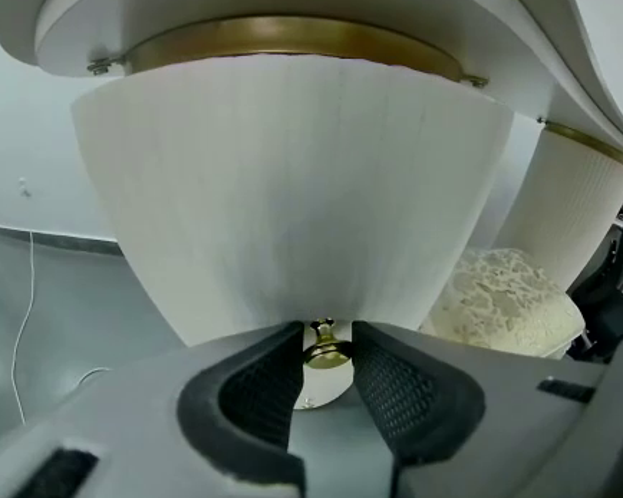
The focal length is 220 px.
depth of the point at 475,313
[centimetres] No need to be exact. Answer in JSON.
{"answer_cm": 29}
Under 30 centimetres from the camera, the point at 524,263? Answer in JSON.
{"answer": false}
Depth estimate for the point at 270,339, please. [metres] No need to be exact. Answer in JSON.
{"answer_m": 0.10}
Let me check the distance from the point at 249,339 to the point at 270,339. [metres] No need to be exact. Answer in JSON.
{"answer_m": 0.01}
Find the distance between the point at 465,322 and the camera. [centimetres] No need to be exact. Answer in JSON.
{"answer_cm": 29}
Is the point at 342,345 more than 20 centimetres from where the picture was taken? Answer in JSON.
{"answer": false}
